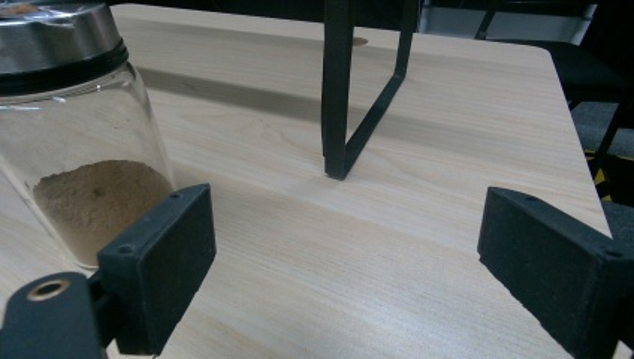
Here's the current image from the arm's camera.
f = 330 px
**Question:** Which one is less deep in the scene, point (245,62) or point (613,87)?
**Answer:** Point (245,62)

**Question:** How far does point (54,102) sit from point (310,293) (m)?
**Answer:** 0.097 meters

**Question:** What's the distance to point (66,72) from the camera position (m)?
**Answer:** 0.088 meters

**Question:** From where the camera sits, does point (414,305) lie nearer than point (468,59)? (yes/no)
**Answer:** Yes

